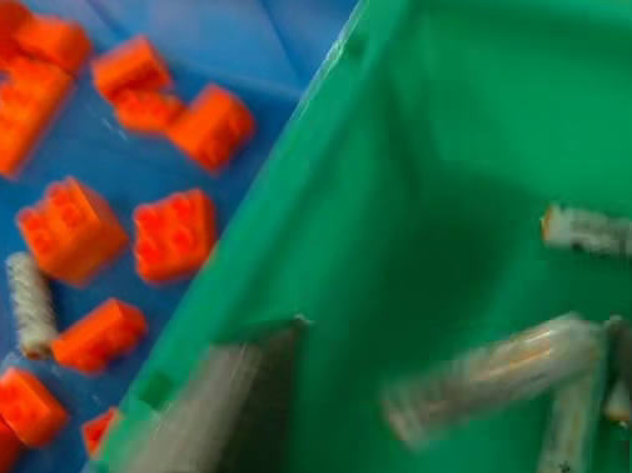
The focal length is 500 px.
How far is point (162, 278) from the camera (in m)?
0.222
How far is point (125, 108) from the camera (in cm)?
25.8
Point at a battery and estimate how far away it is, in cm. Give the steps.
Location: (591, 232)
Edge pixels: (618, 255), (625, 218)
Apparent size = sqrt((625 - 618)^2 + (255 - 218)^2) = 38 px
Physical size: about 1.4 cm
Depth = focal length * physical size / apparent size = 500 * 1.4 / 38 = 18.4 cm
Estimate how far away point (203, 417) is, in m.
0.063
